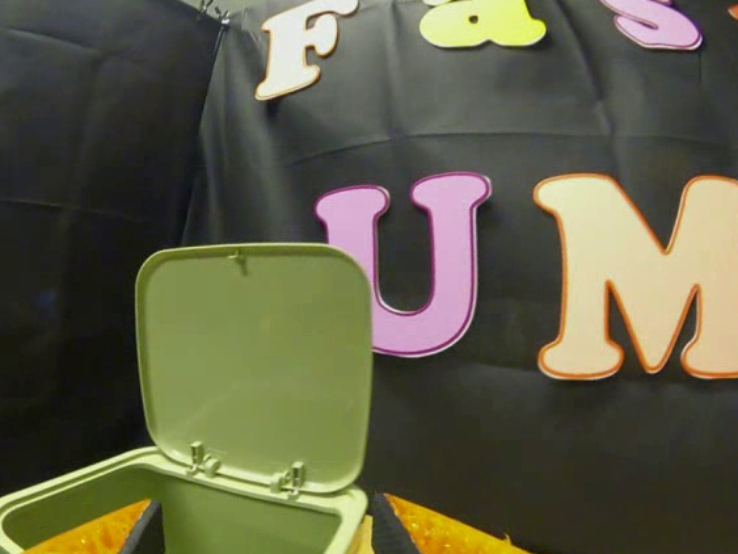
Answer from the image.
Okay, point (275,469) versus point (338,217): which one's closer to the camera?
point (275,469)
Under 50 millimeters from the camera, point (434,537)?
no
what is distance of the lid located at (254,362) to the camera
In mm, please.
292 millimeters
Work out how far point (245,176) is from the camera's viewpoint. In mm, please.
866 millimeters
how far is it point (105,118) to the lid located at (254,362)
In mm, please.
734 millimeters
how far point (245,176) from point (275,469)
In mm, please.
740 millimeters
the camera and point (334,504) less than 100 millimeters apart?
no
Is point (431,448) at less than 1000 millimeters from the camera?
yes
